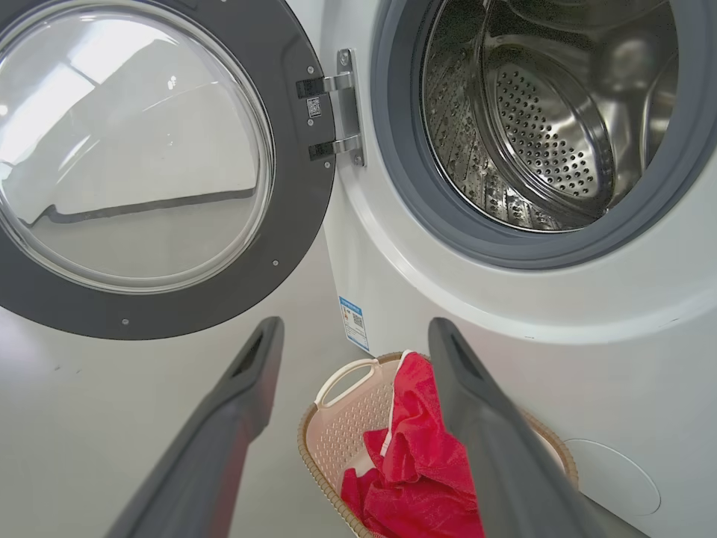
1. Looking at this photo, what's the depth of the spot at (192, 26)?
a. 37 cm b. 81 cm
a
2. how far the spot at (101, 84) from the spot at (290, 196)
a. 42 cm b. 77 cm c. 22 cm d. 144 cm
c
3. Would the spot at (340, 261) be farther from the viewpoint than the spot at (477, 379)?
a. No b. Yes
b
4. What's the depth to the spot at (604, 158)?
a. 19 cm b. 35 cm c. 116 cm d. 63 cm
d
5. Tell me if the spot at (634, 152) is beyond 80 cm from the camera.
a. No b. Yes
a
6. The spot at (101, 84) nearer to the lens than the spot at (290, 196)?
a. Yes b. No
a
